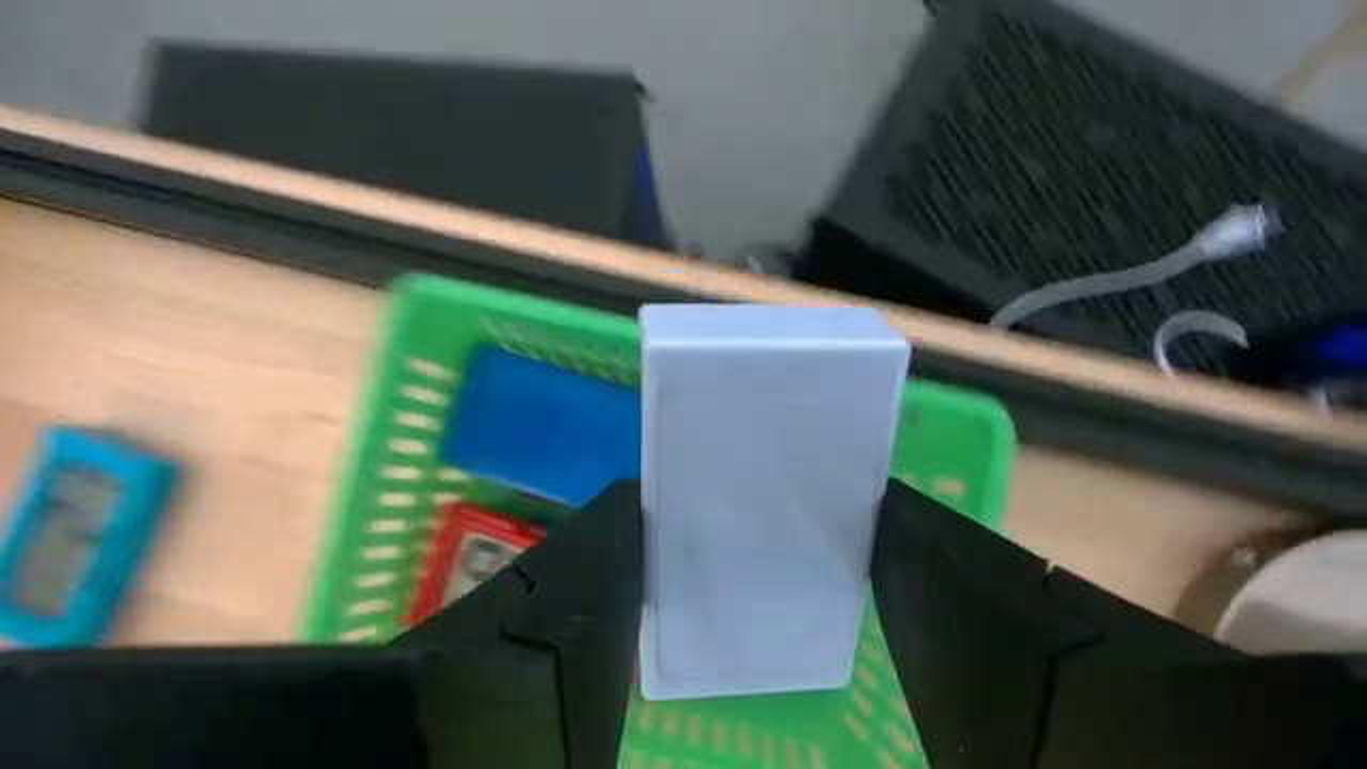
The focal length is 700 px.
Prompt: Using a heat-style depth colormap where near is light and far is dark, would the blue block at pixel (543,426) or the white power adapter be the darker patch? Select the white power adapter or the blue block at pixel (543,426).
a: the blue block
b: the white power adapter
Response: a

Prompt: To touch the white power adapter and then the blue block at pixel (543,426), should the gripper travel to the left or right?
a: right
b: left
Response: b

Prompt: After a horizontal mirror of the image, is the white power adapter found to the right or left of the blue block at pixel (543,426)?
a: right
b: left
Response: b

